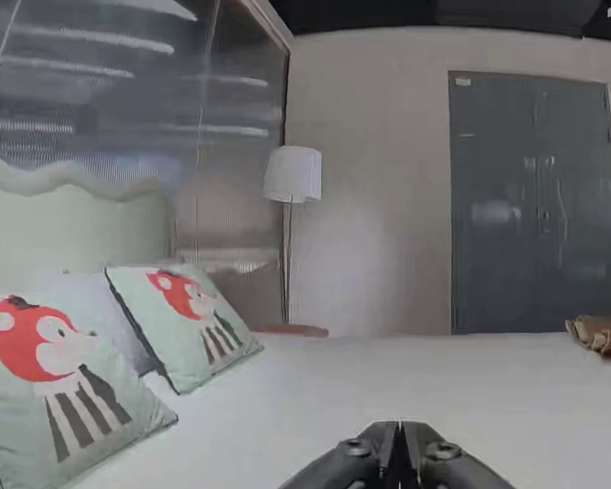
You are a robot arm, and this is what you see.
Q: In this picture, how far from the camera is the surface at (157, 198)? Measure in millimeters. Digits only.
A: 1525
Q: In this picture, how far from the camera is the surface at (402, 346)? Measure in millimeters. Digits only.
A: 1156
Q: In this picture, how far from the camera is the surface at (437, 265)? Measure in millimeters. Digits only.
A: 2723
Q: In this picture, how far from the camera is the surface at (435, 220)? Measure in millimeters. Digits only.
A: 2723
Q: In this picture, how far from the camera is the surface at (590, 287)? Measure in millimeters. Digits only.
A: 2328
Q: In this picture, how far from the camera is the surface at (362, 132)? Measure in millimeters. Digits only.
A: 2902
